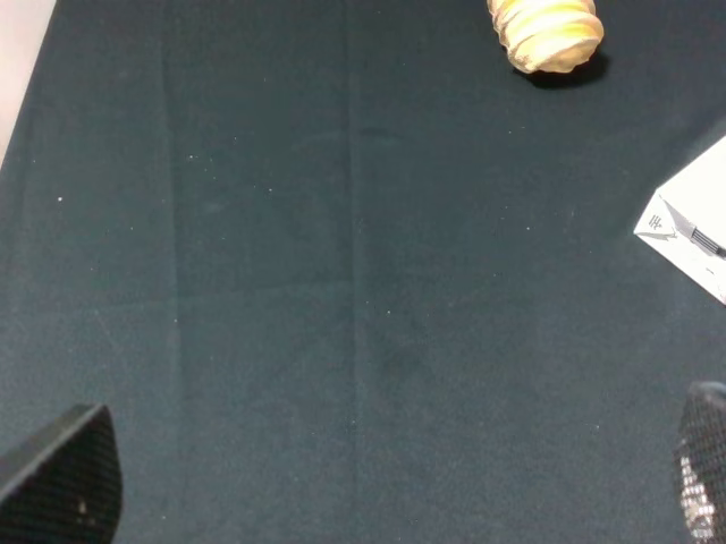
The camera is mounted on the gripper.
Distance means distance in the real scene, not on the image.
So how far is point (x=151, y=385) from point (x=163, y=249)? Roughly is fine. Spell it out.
eighty-two millimetres

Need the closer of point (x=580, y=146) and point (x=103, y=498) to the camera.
point (x=103, y=498)

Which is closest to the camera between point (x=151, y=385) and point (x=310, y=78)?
point (x=151, y=385)

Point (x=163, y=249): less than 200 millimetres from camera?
no

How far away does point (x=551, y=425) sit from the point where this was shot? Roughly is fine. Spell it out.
three hundred thirty-six millimetres

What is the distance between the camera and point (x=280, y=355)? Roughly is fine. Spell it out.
three hundred fifty-eight millimetres

